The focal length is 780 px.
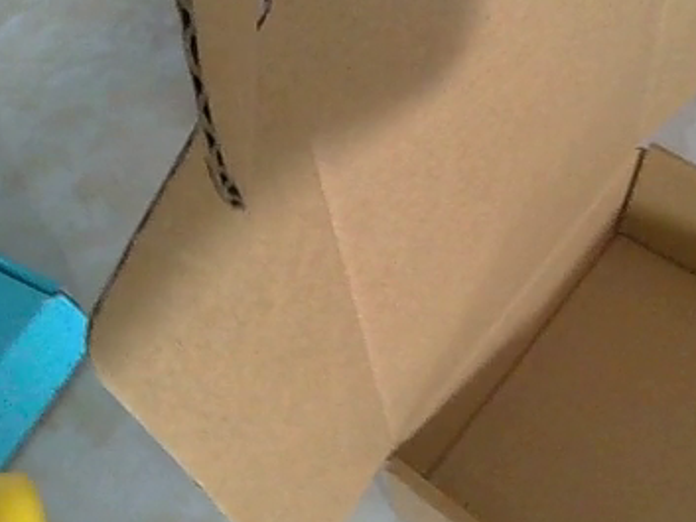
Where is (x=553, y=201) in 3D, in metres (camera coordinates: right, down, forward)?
(0.061, -0.018, 0.227)

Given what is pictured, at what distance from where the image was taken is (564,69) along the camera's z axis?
0.599 feet

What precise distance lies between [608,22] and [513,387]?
0.141m

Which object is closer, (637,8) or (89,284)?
(637,8)

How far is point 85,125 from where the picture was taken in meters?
0.367

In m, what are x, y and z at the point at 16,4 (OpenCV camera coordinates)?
(-0.171, -0.134, 0.416)

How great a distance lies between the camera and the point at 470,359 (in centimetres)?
23.8

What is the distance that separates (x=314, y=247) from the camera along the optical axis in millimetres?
137

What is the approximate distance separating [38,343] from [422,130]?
18.7cm

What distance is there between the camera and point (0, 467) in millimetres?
283

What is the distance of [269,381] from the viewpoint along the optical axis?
146mm

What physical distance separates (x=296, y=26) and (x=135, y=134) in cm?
27.1

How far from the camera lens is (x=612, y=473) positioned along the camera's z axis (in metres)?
0.260

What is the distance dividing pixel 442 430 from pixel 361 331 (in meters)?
0.098

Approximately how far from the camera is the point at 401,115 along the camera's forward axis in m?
0.137

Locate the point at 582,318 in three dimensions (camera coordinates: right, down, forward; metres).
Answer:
(0.091, 0.022, 0.292)

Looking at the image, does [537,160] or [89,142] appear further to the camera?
[89,142]

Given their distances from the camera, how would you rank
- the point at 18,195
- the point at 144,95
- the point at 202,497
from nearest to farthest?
the point at 202,497, the point at 18,195, the point at 144,95

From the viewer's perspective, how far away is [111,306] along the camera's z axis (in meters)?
0.105

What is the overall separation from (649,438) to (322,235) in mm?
181

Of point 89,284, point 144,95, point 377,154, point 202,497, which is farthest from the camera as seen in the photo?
point 144,95

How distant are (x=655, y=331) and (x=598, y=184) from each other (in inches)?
2.81

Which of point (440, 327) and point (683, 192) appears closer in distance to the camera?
point (440, 327)
